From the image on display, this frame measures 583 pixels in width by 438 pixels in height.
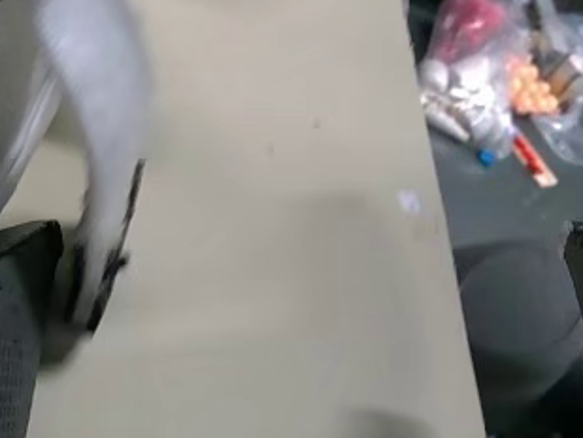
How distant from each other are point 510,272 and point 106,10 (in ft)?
0.912

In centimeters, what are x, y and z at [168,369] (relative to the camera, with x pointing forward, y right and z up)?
(10.5, -1.8, -2.1)

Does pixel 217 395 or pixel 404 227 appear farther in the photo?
pixel 404 227

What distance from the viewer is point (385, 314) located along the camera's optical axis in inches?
5.22

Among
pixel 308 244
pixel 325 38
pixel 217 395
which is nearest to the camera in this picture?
pixel 217 395

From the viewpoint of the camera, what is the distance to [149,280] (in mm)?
113

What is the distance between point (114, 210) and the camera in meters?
0.090

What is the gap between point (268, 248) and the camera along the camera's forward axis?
12.9cm

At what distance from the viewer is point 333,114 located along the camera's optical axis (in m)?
0.164

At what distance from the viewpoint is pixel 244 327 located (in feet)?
0.381

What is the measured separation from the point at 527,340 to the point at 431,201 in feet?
0.554

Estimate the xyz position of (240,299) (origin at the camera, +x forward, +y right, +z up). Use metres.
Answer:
(0.119, -0.008, -0.013)

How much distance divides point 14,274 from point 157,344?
29 mm

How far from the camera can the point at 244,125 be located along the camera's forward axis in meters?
0.147

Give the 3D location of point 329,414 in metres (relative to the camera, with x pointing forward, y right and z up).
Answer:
(0.114, 0.006, -0.029)

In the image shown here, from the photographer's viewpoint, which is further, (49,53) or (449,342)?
(449,342)

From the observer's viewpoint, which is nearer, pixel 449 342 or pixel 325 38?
pixel 449 342

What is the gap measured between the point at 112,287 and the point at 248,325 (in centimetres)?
2.3

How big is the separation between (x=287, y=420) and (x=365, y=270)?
3.7cm

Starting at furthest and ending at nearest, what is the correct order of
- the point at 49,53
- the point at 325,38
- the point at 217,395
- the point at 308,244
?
the point at 325,38 → the point at 308,244 → the point at 217,395 → the point at 49,53

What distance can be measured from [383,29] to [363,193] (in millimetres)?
66

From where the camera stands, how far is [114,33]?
0.254 ft

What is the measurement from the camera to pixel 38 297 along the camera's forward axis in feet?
0.306
